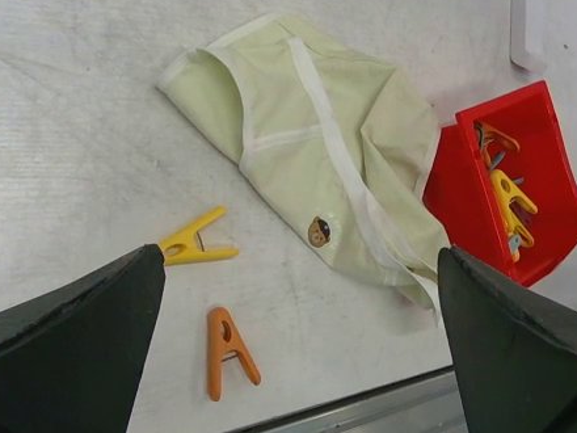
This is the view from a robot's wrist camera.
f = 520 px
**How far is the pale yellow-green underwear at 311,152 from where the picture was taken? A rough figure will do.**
39 cm

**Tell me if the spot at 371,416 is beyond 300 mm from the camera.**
yes

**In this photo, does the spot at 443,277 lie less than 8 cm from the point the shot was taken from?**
no

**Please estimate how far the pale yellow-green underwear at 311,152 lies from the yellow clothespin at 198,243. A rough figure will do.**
11 cm

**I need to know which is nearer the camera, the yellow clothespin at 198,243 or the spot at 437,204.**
the yellow clothespin at 198,243

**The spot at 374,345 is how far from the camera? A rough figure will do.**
42 cm

